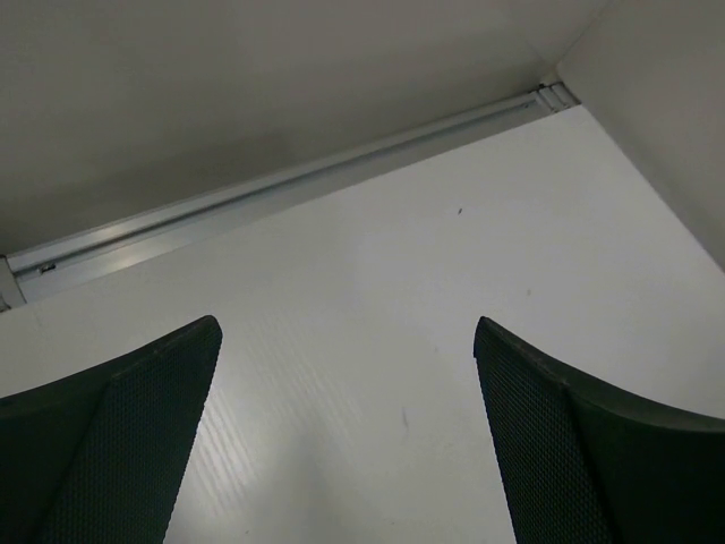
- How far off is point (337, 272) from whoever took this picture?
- Roughly 32.7 centimetres.
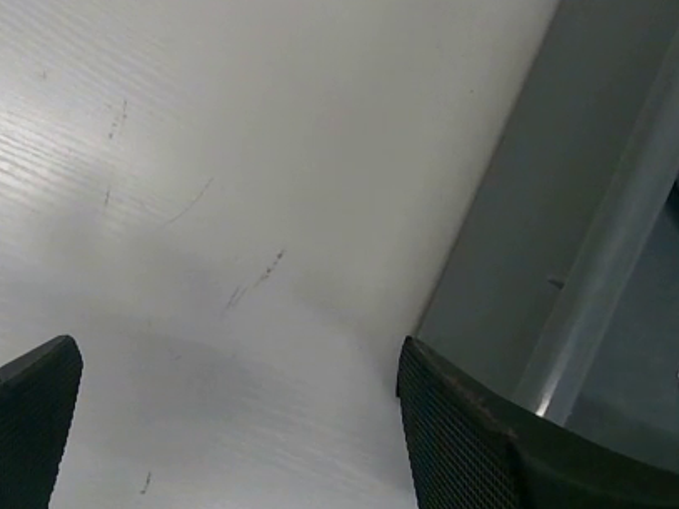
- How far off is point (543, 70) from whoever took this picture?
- Roughly 37.9 centimetres.
